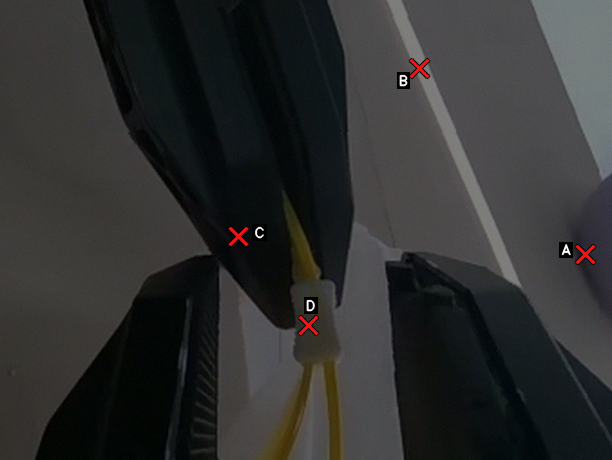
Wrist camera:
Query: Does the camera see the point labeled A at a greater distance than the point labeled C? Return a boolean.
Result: True
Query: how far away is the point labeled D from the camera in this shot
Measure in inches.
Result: 4.0
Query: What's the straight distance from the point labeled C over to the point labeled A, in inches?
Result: 18.9
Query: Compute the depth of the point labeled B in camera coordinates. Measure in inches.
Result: 17.6
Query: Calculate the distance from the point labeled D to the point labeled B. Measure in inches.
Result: 14.6
